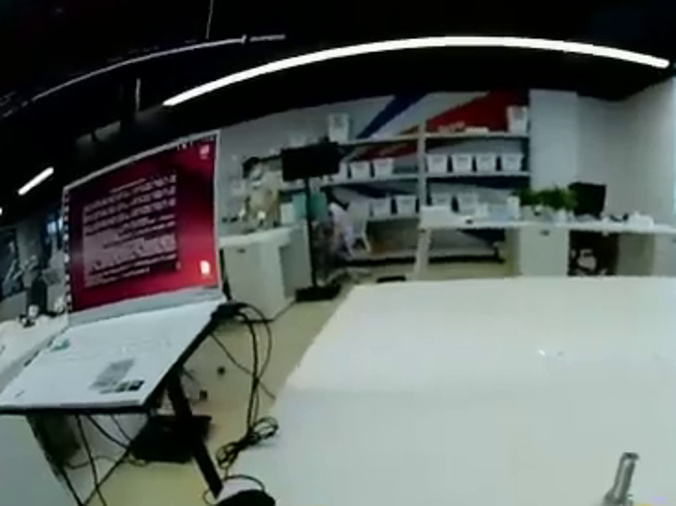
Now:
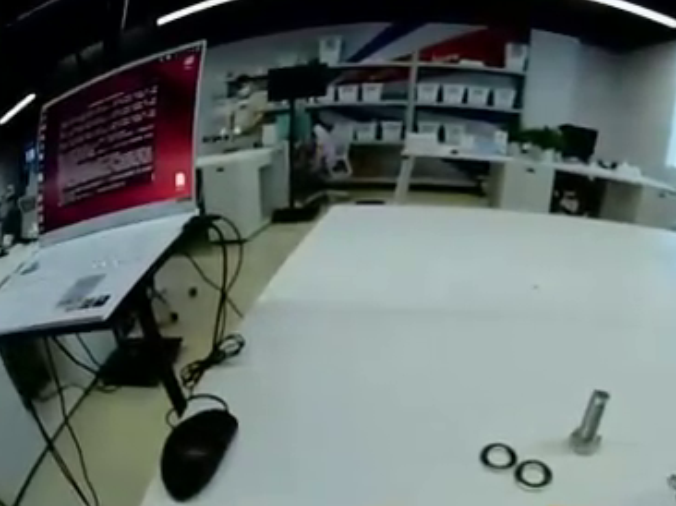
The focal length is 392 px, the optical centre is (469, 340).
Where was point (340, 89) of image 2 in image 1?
[352, 166]
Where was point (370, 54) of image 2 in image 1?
[377, 129]
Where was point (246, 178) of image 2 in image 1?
[267, 258]
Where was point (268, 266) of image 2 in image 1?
[296, 348]
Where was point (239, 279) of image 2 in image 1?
[269, 362]
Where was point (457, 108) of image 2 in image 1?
[467, 176]
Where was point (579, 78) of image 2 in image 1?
[581, 133]
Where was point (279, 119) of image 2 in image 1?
[295, 198]
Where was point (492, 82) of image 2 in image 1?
[498, 147]
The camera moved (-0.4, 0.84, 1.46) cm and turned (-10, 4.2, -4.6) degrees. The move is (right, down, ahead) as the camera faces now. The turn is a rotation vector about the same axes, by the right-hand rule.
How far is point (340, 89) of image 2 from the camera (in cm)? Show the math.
Match in image 1: (352, 166)
Lens distortion: too large to triangulate
Depth by eye ≈ 426.1 cm
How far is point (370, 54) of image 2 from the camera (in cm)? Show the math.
Match in image 1: (377, 129)
Lens distortion: too large to triangulate
Depth by eye ≈ 409.1 cm
